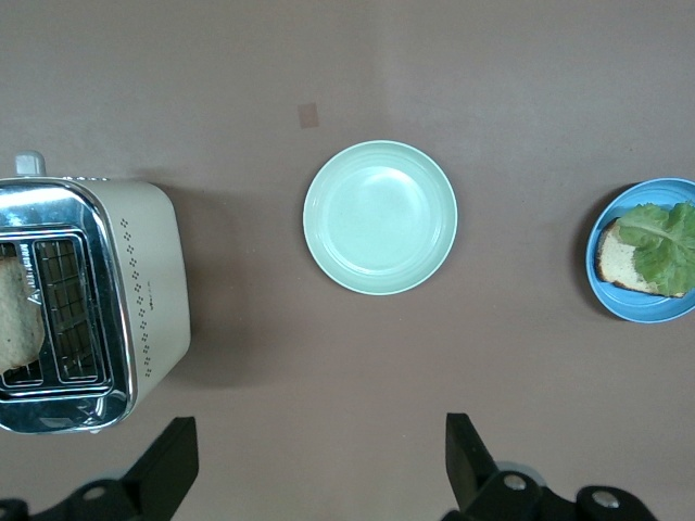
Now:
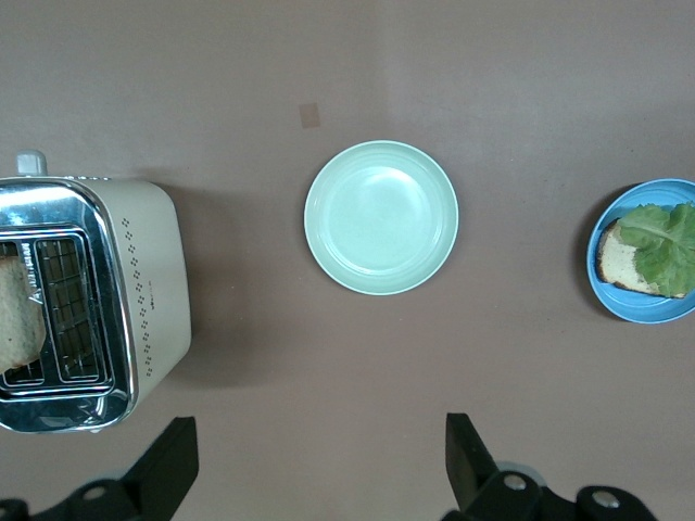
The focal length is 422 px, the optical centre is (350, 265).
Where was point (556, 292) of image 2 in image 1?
[555, 292]
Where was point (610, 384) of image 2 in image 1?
[610, 384]
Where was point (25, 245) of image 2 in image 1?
[24, 246]
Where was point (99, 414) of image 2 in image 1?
[98, 414]
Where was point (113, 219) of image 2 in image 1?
[112, 220]
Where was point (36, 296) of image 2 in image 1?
[35, 297]
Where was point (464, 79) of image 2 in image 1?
[462, 79]
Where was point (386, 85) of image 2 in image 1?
[384, 85]
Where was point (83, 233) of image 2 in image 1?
[81, 234]
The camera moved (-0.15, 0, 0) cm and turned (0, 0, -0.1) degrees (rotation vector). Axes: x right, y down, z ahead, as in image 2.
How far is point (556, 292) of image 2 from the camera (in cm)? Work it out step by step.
Match in image 1: (555, 292)
Lens distortion: small
Corrected for the turn = (555, 292) rotated by (0, 0, 0.1) degrees = (555, 292)
Disparity in x = 555 - 556 = -1 px, too small to triangulate
Depth by eye ≈ 59.1 cm
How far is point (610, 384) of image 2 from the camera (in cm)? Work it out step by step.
Match in image 1: (610, 384)
Lens distortion: small
Corrected for the turn = (610, 384) rotated by (0, 0, 0.1) degrees = (610, 384)
Disparity in x = 610 - 610 = 0 px, too small to triangulate
Depth by eye ≈ 62.0 cm
